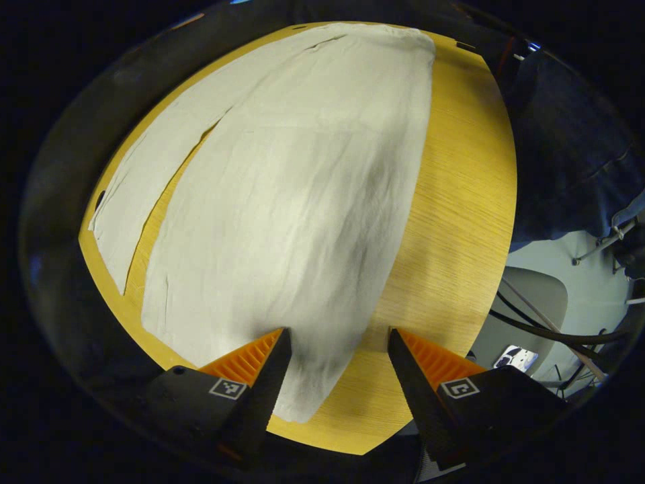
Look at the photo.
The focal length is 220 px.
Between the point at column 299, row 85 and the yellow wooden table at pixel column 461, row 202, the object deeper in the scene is the point at column 299, row 85.
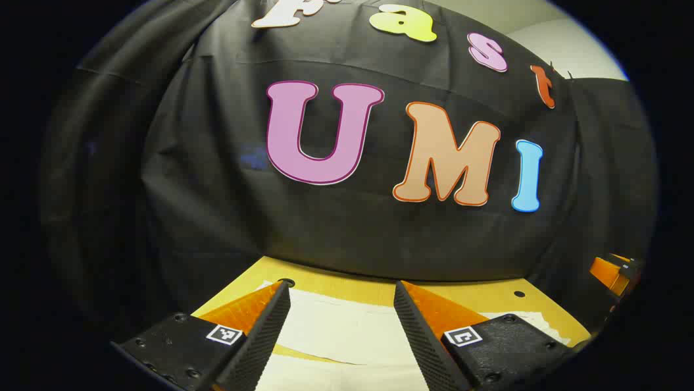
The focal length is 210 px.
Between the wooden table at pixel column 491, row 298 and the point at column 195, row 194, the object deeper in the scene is the point at column 195, row 194.
